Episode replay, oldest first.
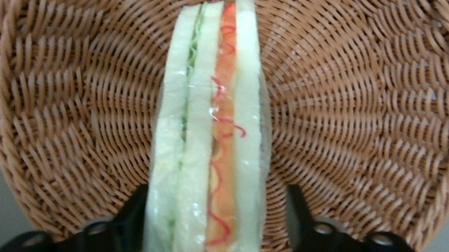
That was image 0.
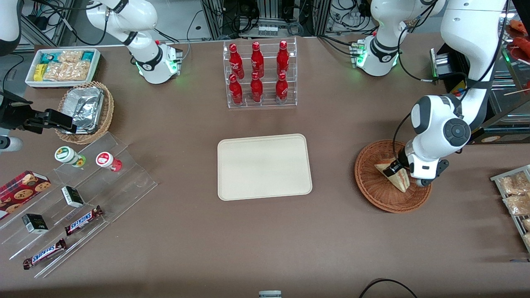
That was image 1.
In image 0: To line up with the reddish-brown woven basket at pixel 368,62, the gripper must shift right.
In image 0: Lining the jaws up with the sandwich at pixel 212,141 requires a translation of 2mm left and 36mm up.
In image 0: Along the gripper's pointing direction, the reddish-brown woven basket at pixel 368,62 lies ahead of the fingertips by 59mm.
